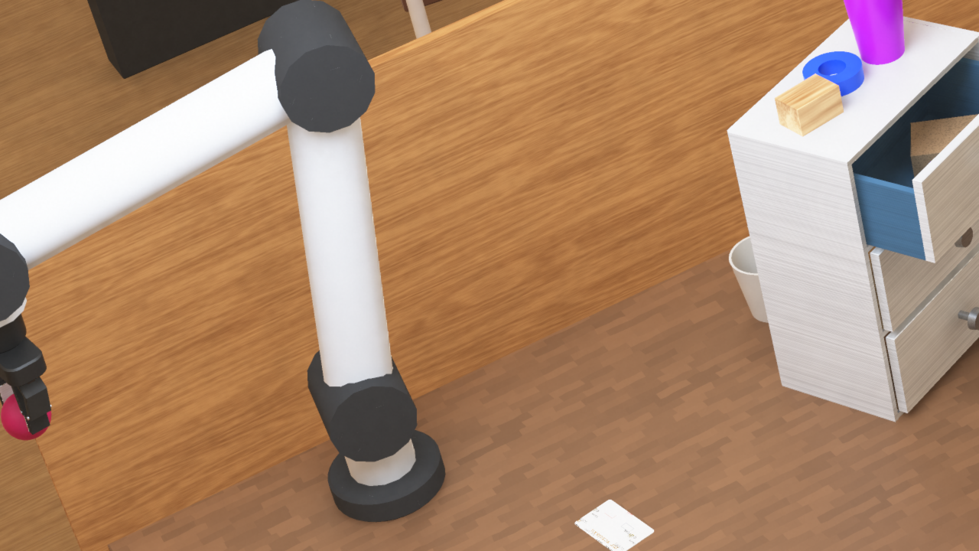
Input: Is the block at (809, 105) small enough across to fit a 0.1 m opening? (Y/N)
Output: Y
Input: camera to the card at (614, 526) distance pls
Output: 3.27 m
Input: If you measured the block at (809, 105) with a tape, what would you get along its longest side?
Output: 0.08 m
